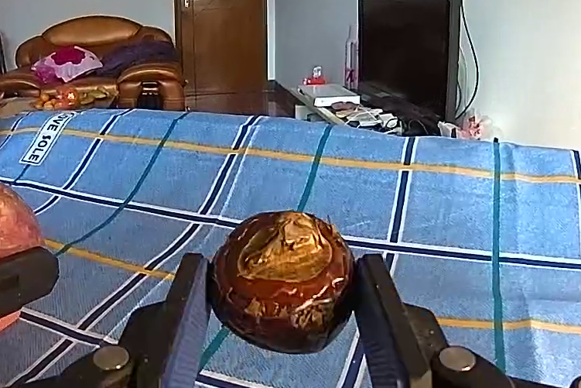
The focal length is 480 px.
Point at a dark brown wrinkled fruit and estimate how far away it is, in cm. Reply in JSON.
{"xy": [279, 283], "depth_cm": 10.7}
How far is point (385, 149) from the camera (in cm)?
40.7
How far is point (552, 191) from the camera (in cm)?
34.1
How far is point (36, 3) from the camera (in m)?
3.807
